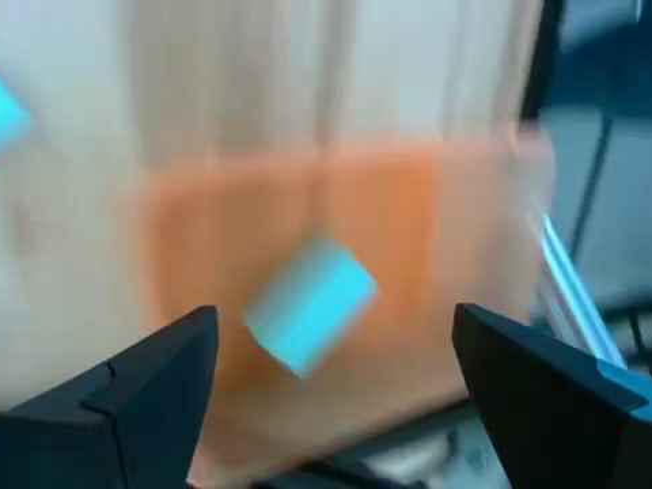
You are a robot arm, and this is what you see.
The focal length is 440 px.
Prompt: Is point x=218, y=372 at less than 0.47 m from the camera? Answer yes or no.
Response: Yes

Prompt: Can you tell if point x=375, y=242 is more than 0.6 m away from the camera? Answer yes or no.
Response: No

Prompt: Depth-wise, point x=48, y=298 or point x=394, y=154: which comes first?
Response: point x=48, y=298

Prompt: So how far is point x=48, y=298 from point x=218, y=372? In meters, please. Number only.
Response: 0.094

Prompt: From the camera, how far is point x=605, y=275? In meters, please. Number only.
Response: 1.127

